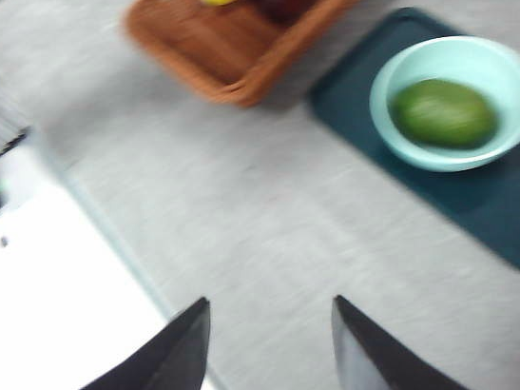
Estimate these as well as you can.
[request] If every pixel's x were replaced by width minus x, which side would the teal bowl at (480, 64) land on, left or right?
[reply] Left.
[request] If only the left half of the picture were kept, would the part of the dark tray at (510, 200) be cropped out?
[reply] Yes.
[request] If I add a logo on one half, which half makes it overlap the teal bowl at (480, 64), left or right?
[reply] Right.
